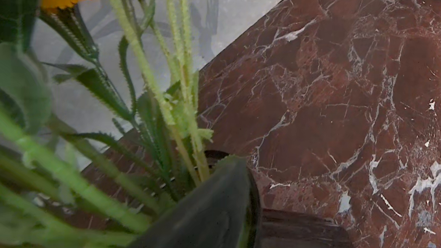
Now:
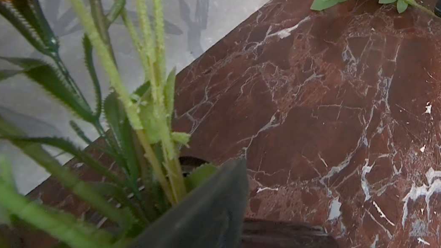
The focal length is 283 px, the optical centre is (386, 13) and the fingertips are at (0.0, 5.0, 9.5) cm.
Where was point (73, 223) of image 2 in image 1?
[122, 205]
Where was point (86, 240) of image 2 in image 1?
[133, 219]
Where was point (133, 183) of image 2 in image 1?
[166, 174]
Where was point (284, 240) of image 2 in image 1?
[299, 228]
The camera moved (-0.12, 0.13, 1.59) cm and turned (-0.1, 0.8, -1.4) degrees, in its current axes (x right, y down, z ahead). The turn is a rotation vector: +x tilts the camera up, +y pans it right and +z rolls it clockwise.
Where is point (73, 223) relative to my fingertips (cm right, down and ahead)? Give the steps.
Same point in image 1: (122, 205)
Lens distortion: small
With the camera's turn undone = (122, 205) rotated by (0.1, -0.8, 1.4) degrees = (110, 200)
Disparity in x = 110 - 73 = 37 px
Pixels from centre = 110 - 386 = -276 px
Depth = (focal length * move right - pixels from centre * move ahead) / disparity = (283 * (-0.12) - (-276) * 1.59) / 37 = (-33.96 - (-438.84)) / 37 = 404.88 / 37 = 10.9 cm
Right of the camera ~ -12.1 cm
Down from the camera ~ 7.6 cm
Offset = (right, down, depth) - fingertips = (-12.1, 7.6, 10.9) - (0.0, 5.0, 9.5) = (-12.1, 2.6, 1.4) cm
Is that point where the fingertips would close? no
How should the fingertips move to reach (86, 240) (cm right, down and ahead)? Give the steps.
Same point in image 1: (133, 219)
Lens distortion: small
With the camera's turn undone = (133, 219) rotated by (0.1, -0.8, 1.4) degrees = (121, 215)
Disparity in x = 121 - 86 = 35 px
Pixels from centre = 121 - 386 = -265 px
Depth = (focal length * move right - pixels from centre * move ahead) / disparity = (283 * (-0.12) - (-265) * 1.59) / 35 = (-33.96 - (-421.35)) / 35 = 387.39 / 35 = 11.1 cm
Right of the camera ~ -11.8 cm
Down from the camera ~ 8.4 cm
Offset = (right, down, depth) - fingertips = (-11.8, 8.4, 11.1) - (0.0, 5.0, 9.5) = (-11.8, 3.4, 1.6) cm
Is that point where the fingertips would close? no
